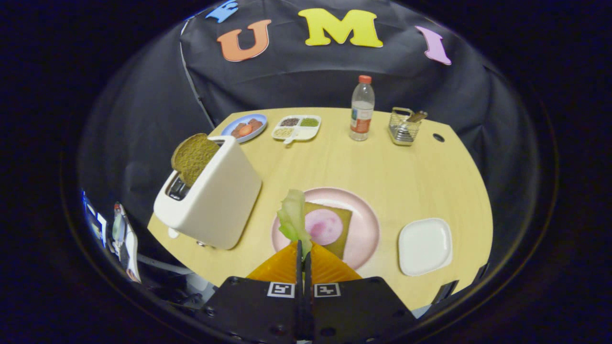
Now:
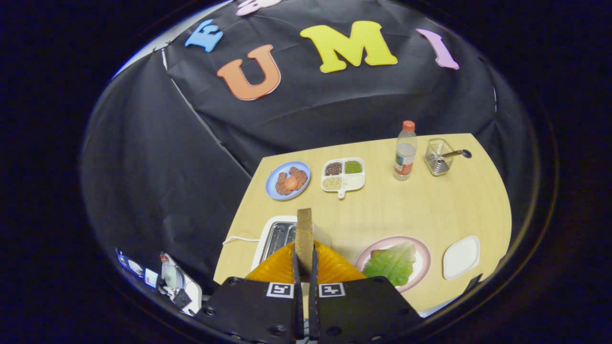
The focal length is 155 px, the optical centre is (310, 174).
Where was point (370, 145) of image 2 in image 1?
[334, 110]
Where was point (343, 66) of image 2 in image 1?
[327, 42]
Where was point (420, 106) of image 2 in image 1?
[399, 89]
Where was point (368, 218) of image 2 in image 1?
[308, 168]
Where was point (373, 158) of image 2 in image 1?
[332, 119]
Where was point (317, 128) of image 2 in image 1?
[288, 92]
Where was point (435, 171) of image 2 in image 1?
[396, 139]
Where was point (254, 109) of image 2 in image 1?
[236, 69]
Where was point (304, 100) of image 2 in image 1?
[283, 65]
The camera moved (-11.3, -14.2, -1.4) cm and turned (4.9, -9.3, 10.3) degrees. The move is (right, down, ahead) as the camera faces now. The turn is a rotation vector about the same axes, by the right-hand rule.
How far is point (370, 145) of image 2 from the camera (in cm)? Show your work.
In image 1: (334, 110)
Lens distortion: too large to triangulate
Depth: about 63.1 cm
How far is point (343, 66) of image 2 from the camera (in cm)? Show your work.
In image 1: (327, 42)
Lens distortion: too large to triangulate
Depth: about 48.6 cm
